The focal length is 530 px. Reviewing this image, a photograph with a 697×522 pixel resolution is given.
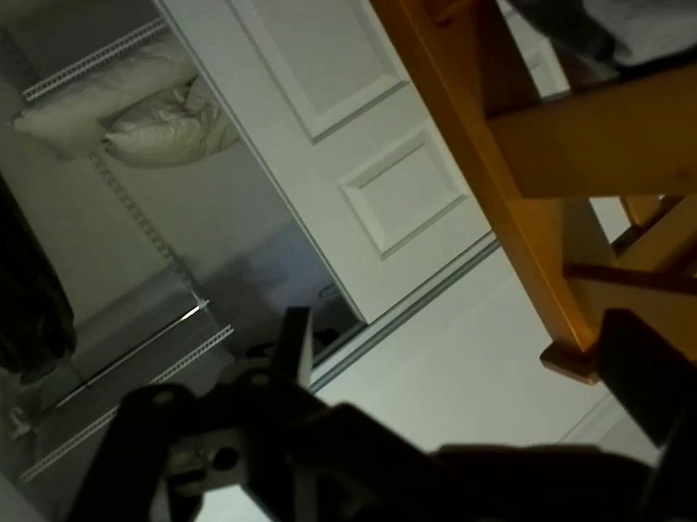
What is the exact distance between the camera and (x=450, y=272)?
4.199 feet

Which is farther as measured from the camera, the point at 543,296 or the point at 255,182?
the point at 255,182

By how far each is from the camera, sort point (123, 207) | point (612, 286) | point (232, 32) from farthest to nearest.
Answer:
point (123, 207) → point (232, 32) → point (612, 286)

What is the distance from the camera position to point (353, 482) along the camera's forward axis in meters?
0.081

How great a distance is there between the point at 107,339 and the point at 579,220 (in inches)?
57.27

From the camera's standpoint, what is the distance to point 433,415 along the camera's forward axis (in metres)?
1.297

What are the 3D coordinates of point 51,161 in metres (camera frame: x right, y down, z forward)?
(-0.848, -0.285, 1.533)

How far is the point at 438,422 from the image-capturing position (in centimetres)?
130.3

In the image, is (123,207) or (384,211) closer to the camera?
(384,211)

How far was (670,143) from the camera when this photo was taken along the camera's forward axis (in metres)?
0.271

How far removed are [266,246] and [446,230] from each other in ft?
2.285

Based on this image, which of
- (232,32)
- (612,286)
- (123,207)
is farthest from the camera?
(123,207)

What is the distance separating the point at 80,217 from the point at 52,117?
307 millimetres

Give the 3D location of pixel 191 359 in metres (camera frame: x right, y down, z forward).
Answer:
(-0.435, 0.273, 1.477)

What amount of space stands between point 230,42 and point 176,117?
1.584 ft

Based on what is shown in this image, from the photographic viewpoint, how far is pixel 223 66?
40.89 inches

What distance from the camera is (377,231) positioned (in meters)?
1.213

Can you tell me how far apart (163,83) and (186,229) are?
0.448 meters

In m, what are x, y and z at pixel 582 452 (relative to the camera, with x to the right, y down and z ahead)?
(0.042, 0.034, 0.094)

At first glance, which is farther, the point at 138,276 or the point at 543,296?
the point at 138,276

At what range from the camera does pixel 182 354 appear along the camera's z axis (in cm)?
148.8

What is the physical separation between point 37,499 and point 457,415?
975mm

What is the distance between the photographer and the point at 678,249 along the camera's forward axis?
490 millimetres
